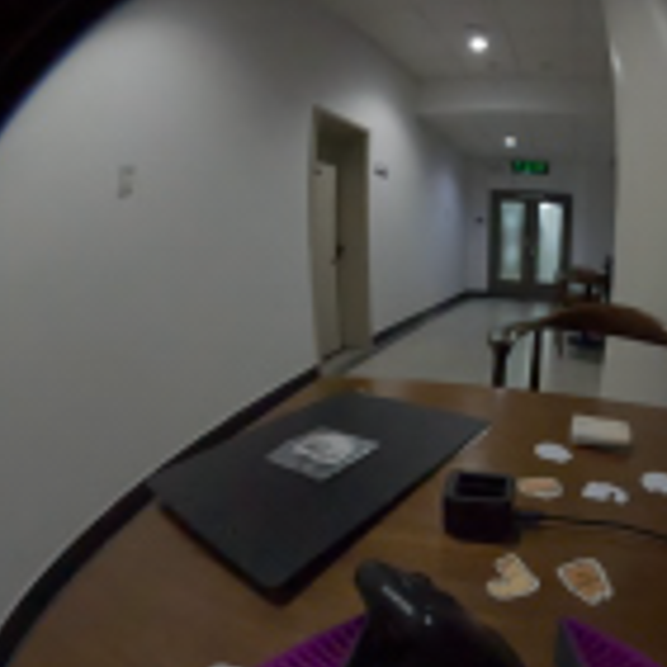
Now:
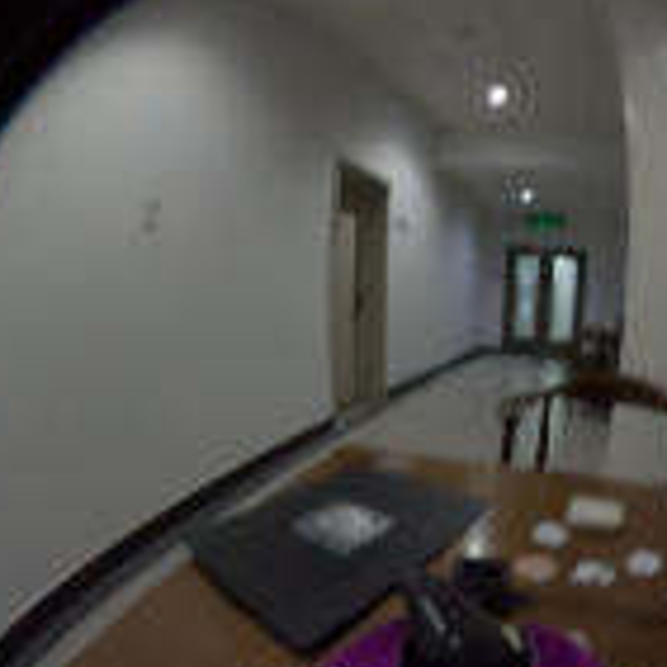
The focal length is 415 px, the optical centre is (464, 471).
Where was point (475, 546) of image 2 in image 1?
[472, 464]
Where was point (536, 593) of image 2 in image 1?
[545, 510]
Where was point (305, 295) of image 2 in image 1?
[284, 245]
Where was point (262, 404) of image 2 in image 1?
[245, 357]
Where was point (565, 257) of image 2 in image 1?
[550, 202]
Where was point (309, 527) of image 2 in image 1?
[284, 455]
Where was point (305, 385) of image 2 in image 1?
[288, 335]
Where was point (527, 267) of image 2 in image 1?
[512, 211]
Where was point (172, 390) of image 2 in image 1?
[152, 350]
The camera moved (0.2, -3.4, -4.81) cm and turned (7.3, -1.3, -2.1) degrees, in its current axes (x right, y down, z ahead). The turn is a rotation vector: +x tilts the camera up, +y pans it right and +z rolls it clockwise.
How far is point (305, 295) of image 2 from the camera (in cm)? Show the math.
Same point in image 1: (284, 245)
Lens distortion: too large to triangulate
Depth by eye ≈ 229.4 cm
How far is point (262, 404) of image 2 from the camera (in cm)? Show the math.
Same point in image 1: (245, 357)
Lens distortion: too large to triangulate
Depth by eye ≈ 216.4 cm
